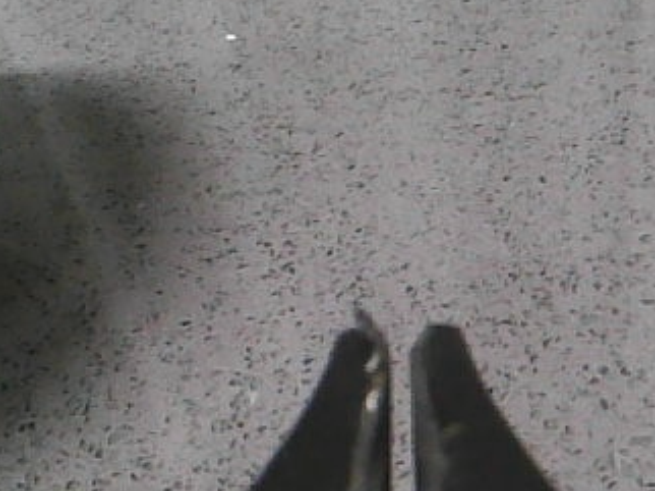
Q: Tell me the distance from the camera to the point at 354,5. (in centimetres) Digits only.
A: 40.9
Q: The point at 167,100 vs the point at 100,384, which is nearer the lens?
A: point at 100,384
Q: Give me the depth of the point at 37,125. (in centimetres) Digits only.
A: 37.6
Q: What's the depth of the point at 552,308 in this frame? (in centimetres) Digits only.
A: 27.5
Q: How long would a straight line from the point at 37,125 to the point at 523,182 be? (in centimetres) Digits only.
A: 18.3
